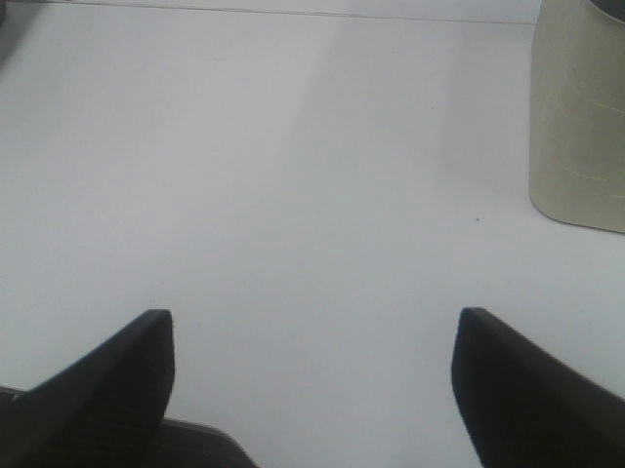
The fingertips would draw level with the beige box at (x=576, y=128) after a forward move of 27 cm.
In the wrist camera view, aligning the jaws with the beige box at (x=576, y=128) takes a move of 20 cm right and 0 cm up.
